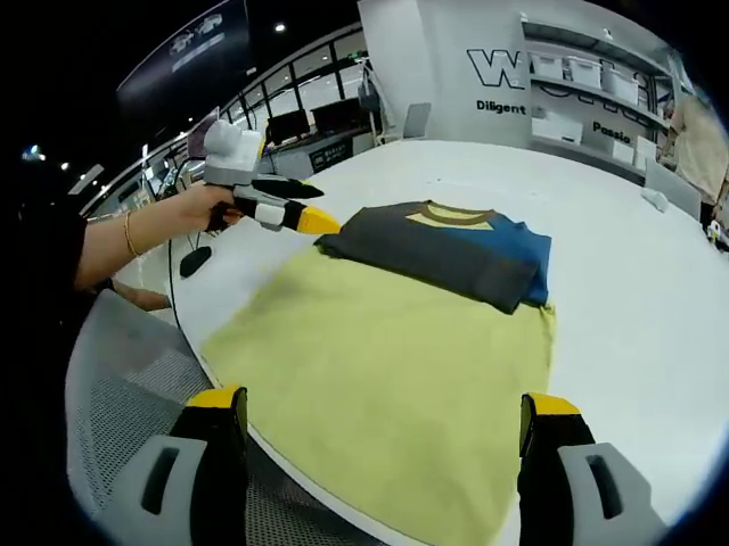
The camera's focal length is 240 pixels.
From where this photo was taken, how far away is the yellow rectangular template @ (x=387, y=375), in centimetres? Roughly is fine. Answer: 20 cm
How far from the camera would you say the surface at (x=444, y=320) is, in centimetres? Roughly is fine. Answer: 23 cm
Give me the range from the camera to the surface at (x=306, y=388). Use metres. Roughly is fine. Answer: 0.20 m
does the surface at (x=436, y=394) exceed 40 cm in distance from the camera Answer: nope
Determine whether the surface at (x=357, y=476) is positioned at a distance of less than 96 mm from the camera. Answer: nope
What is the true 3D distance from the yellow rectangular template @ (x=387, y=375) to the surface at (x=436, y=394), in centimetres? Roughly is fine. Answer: 5 cm
